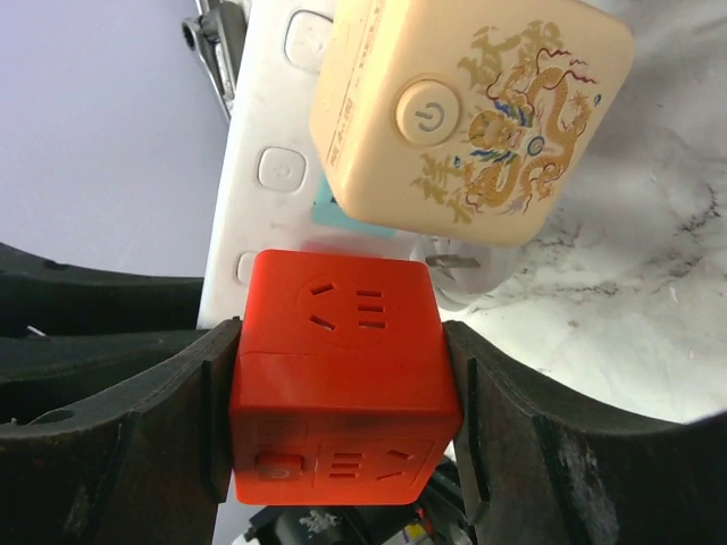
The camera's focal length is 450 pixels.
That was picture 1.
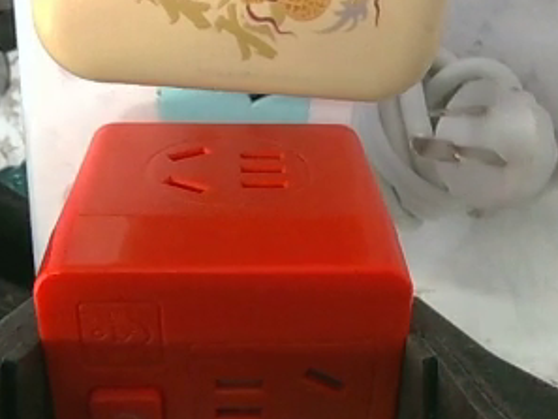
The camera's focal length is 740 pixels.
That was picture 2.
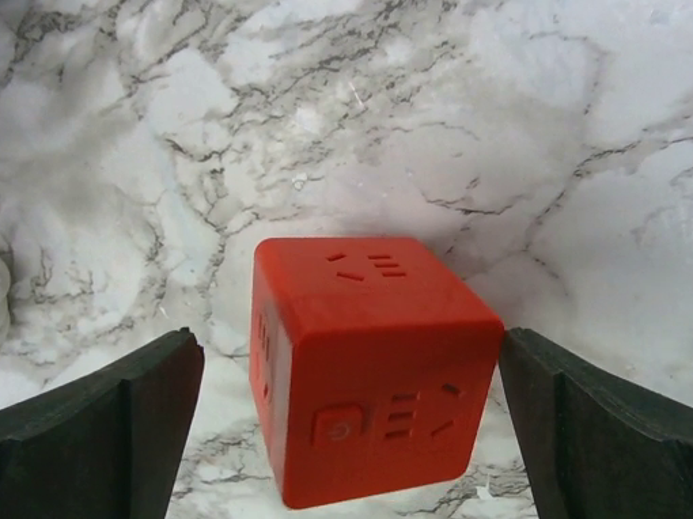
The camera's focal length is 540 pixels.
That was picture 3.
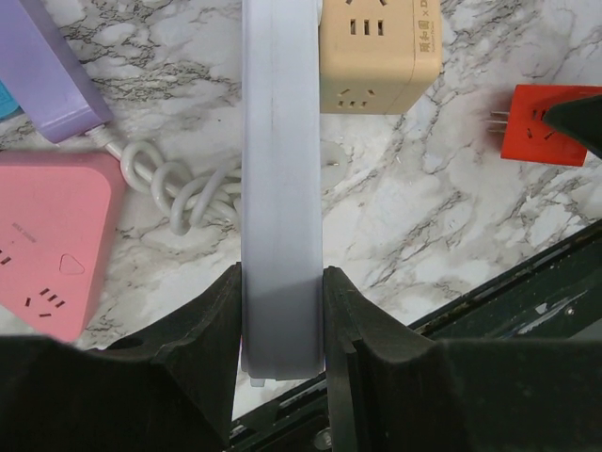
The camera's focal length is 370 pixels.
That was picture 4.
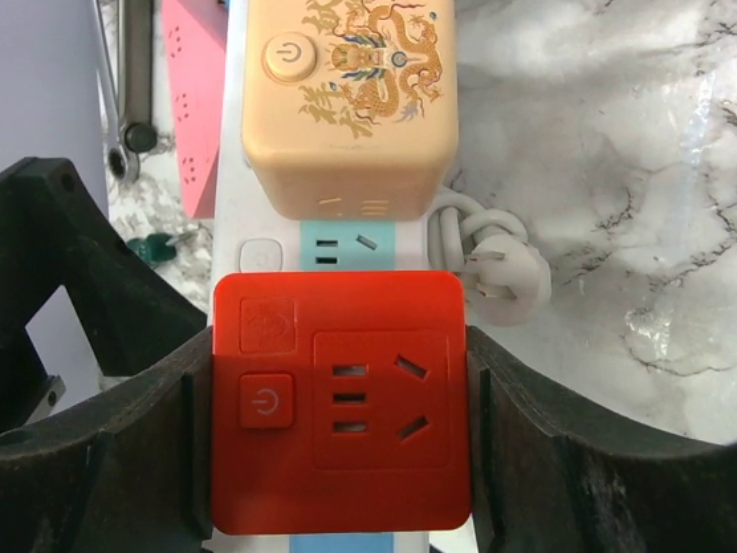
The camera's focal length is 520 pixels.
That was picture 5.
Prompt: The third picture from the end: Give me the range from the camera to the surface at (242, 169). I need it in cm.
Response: 21.3

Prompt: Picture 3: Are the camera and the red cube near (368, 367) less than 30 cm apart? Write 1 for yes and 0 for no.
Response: 1

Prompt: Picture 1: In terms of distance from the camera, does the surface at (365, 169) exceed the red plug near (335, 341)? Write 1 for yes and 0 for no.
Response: 0

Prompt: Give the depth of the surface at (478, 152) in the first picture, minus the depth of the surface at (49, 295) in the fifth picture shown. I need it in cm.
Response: -10.8

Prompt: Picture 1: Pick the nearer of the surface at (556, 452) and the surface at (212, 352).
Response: surface at (556, 452)

